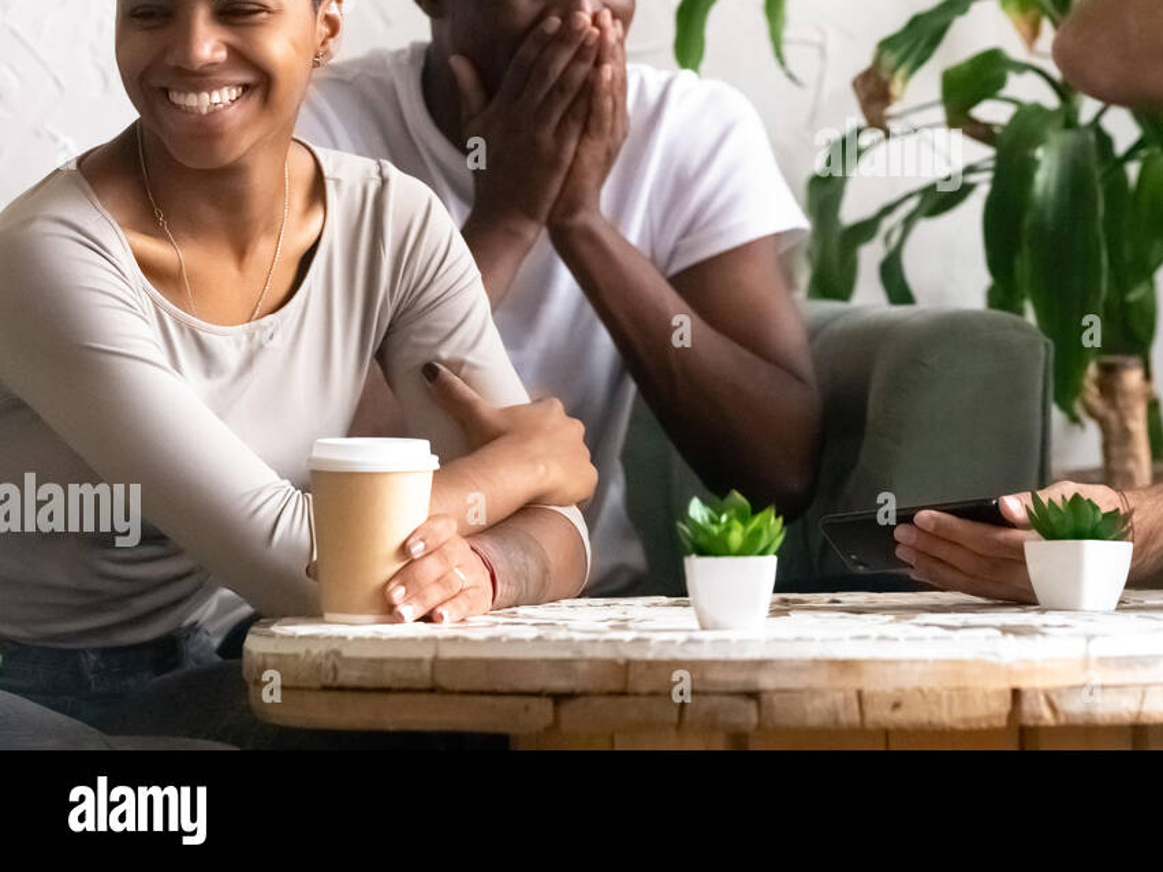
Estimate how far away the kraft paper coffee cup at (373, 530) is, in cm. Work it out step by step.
Endpoints: (373, 438), (373, 621)
Actual size ≈ 12.1 cm
Size in the image = 621 - 438 = 183 px
Focal length ≈ 4520 px
Distance from the camera = focal length × actual size / size in the image = 4520 × 12.1 / 183 = 298.9 cm
